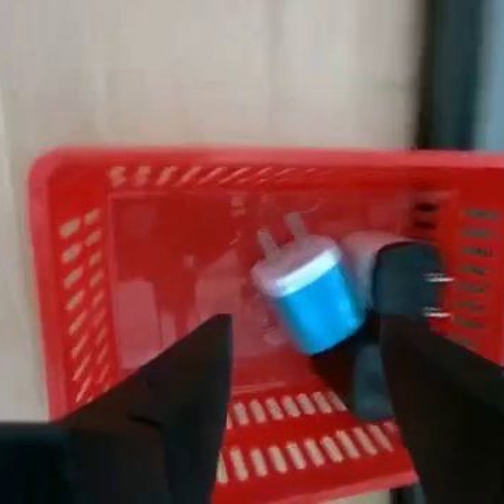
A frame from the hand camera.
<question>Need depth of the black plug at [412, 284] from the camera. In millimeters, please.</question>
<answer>163 millimetres</answer>
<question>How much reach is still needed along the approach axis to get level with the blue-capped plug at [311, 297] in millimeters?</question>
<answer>45 millimetres</answer>
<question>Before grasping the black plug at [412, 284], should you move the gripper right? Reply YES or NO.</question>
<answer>YES</answer>
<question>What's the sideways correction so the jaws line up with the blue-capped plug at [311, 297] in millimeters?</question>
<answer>right 6 millimetres</answer>
